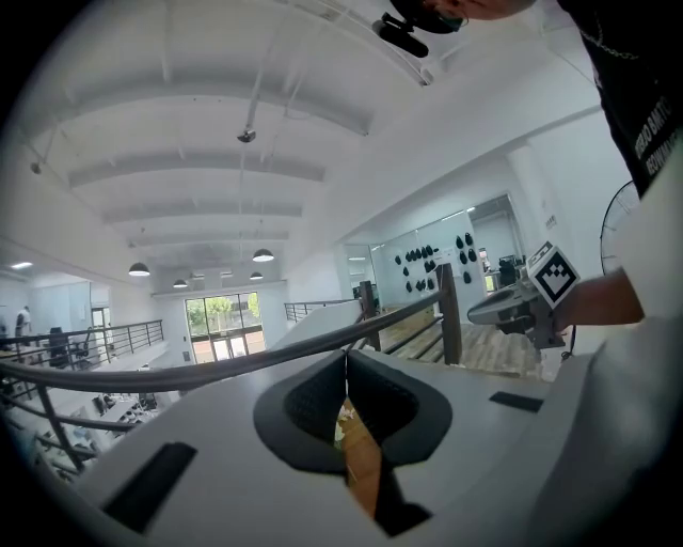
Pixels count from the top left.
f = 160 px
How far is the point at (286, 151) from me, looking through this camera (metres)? 2.38 m
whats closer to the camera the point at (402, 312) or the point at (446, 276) the point at (402, 312)
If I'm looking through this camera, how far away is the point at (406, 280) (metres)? 3.95 m
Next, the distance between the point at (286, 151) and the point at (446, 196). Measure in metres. 2.73 m
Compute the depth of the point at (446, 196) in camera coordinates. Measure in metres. 1.92 m
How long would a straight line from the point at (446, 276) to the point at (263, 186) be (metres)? 3.76 m
